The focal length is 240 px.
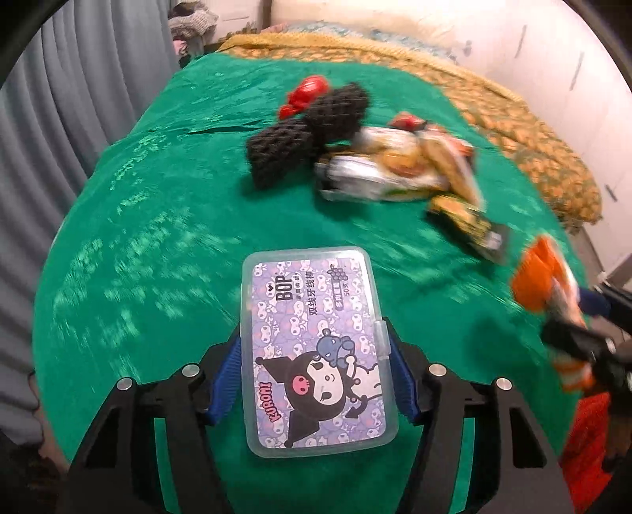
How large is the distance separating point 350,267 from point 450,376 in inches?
2.54

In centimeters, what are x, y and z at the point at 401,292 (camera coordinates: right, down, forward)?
(5.7, 1.8, 15.3)

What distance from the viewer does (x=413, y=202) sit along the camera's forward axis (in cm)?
20.5

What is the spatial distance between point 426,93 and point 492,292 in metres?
0.516

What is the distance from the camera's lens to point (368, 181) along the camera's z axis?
169mm

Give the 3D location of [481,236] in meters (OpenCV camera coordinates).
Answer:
(0.141, -0.025, 0.170)

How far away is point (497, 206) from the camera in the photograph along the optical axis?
0.222m

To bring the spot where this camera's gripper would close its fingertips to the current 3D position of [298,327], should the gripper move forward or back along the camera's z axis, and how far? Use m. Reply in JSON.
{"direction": "back", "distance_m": 0.035}

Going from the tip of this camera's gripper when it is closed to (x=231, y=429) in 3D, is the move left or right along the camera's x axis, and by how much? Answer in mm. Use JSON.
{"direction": "left", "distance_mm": 45}

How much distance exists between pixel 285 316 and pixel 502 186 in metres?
0.339

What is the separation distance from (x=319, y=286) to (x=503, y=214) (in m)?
0.252

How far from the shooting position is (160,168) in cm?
21.3

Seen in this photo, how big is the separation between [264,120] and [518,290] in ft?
1.049

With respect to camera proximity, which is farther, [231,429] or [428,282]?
[428,282]

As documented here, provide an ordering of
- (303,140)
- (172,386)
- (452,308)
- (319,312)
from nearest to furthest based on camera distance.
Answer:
(172,386) < (319,312) < (452,308) < (303,140)

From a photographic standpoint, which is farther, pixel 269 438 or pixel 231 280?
pixel 231 280

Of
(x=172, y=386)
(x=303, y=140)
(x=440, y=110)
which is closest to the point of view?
(x=172, y=386)

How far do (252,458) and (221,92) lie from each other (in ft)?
1.688

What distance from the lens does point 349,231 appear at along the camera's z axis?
7.05 inches

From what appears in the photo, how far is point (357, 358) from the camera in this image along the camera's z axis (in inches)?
3.55

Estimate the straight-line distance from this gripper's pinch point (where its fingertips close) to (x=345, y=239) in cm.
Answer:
7.3

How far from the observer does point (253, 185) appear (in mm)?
201

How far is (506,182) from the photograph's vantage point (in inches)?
10.14

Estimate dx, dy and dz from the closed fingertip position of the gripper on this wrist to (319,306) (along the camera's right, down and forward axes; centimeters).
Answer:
(0.2, -1.7, -3.0)

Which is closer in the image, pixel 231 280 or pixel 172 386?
pixel 172 386

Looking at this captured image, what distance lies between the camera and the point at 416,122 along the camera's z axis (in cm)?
26.7

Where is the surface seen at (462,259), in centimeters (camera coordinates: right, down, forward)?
(11.9, -0.5, 17.2)
